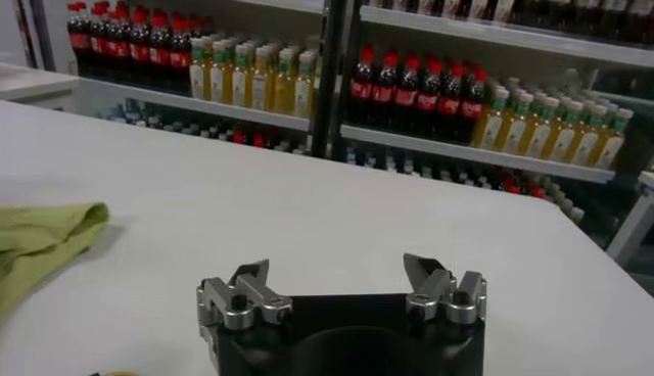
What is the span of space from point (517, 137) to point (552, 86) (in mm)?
369

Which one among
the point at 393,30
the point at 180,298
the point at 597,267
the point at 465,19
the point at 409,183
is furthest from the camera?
the point at 393,30

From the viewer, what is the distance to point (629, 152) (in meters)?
1.057

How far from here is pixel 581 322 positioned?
1.221ft

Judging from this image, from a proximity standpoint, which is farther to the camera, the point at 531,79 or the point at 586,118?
the point at 531,79

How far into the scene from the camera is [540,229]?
538 millimetres

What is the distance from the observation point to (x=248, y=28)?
4.388 ft

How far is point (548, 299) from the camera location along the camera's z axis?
0.396 meters

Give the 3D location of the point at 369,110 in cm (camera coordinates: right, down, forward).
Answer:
(13.3, -27.7, 112.8)

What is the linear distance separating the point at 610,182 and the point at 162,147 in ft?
4.397

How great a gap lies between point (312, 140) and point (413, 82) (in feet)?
1.214

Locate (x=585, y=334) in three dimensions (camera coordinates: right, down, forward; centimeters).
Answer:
(27.4, 15.1, 35.8)

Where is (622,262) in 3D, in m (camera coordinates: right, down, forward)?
(0.900, 0.209, 1.025)

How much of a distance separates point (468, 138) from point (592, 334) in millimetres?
864

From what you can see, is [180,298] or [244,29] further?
[244,29]

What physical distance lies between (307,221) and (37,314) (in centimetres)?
29.4

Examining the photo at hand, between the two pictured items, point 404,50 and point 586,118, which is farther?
point 404,50

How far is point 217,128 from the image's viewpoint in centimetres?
135.3

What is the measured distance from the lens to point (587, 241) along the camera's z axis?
20.68 inches

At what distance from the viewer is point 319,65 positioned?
0.972m

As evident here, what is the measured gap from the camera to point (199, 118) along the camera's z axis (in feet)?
4.640

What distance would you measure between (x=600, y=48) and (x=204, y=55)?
1201 mm

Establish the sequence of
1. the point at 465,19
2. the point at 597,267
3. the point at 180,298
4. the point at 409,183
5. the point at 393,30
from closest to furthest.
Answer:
the point at 180,298 → the point at 597,267 → the point at 409,183 → the point at 465,19 → the point at 393,30
